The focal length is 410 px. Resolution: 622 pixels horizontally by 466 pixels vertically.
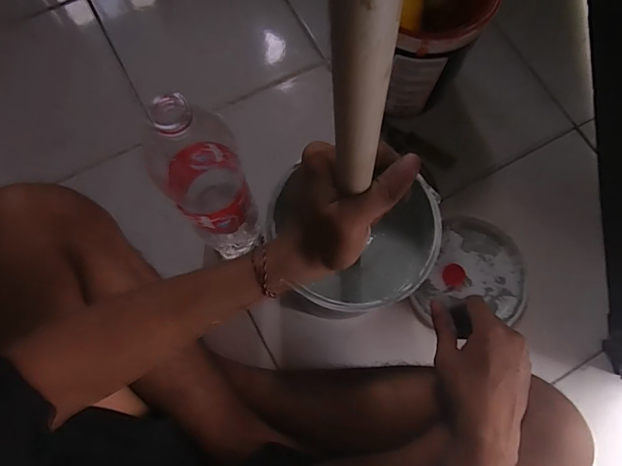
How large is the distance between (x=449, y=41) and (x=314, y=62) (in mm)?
260

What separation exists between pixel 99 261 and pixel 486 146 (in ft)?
1.846

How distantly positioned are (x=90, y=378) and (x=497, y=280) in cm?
52.6

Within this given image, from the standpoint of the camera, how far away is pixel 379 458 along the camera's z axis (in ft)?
1.297

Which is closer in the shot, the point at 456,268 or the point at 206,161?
the point at 206,161

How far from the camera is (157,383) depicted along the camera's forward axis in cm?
42.2

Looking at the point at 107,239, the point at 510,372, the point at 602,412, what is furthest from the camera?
the point at 602,412

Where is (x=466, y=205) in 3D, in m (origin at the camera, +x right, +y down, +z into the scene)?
(0.231, -0.040, 0.612)

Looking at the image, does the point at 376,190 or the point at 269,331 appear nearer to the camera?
the point at 376,190

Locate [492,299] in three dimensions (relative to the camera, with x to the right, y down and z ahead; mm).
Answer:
(259, 97, 583)

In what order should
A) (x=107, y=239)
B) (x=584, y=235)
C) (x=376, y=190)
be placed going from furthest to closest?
1. (x=584, y=235)
2. (x=107, y=239)
3. (x=376, y=190)

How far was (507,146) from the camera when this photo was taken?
0.642 m

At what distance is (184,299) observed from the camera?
0.294m

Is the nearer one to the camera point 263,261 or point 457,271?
point 263,261

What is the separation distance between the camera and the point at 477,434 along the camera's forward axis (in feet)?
1.117

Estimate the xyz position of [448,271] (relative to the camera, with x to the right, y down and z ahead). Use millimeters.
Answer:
(198, 57, 588)

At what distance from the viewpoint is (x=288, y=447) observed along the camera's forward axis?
1.441 feet

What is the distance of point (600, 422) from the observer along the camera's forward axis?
0.534 meters

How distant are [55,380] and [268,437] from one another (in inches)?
9.85

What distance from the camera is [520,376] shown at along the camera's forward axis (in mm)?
358

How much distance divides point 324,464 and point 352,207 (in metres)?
0.305

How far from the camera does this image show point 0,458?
24.4 cm

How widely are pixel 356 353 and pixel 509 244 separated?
0.271m
